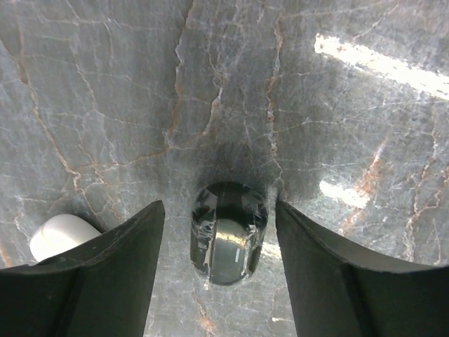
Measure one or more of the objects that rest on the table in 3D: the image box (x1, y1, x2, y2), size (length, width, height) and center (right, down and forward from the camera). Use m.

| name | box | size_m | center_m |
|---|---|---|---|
| shiny black object | [191, 183, 267, 285] | [0.055, 0.036, 0.026] | [0.002, 0.033, 0.149] |

